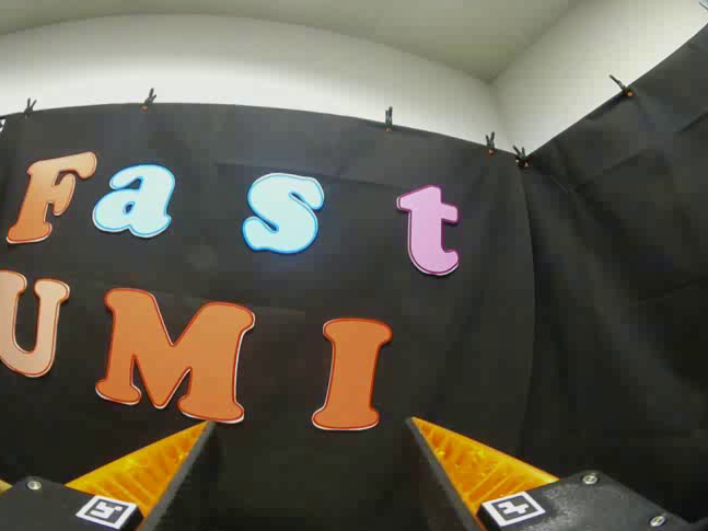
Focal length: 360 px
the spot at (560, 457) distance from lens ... 24.7 inches.
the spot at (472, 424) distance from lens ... 30.9 inches.
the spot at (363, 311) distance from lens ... 31.9 inches.
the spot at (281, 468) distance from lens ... 25.9 inches.
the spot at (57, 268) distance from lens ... 26.1 inches.
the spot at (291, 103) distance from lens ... 56.7 inches.
